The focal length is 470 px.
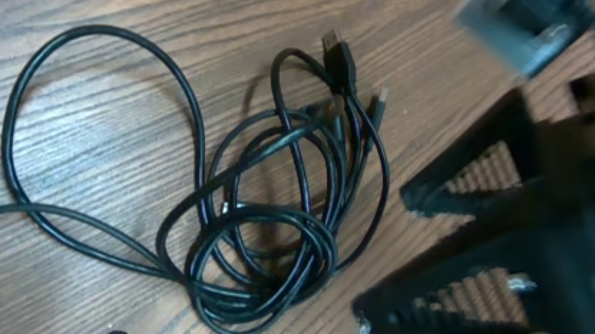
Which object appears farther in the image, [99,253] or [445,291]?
[99,253]

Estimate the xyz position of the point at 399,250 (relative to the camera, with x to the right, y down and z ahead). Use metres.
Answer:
(0.073, 0.061, 0.344)

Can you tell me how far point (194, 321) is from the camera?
0.841 feet

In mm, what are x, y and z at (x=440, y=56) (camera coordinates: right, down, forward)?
(115, -89, 400)

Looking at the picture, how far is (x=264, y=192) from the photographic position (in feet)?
0.962

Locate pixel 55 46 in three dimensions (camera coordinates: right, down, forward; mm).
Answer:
(-127, -63, 235)

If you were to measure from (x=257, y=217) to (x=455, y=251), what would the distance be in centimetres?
13.0

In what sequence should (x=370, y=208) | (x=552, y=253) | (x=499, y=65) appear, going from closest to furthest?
1. (x=552, y=253)
2. (x=370, y=208)
3. (x=499, y=65)

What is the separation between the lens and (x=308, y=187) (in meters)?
0.312

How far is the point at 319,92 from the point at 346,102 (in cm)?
2.0

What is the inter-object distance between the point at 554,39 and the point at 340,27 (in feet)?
0.691

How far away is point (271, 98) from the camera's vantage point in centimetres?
30.8

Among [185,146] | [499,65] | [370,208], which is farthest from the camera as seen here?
[499,65]

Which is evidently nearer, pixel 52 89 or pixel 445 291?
pixel 445 291

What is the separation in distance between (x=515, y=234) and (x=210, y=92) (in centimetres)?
20.0

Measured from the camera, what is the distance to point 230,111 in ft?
0.951

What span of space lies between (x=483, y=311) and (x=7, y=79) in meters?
0.240

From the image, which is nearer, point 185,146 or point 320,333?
point 185,146

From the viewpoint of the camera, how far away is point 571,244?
12.7cm

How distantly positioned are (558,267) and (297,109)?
20.3 centimetres

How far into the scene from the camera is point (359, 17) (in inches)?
14.11

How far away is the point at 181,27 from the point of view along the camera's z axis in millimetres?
281

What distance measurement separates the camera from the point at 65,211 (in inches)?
8.83
